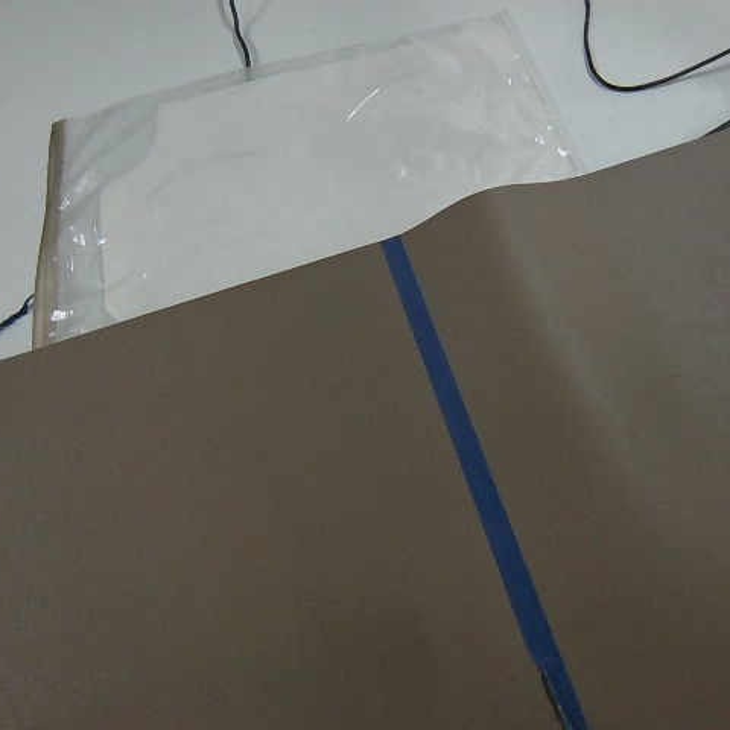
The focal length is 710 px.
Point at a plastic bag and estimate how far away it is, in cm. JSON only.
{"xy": [199, 189], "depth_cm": 51.0}
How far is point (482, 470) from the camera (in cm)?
28.1
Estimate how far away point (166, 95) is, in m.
0.561
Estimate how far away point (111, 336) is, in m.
0.328
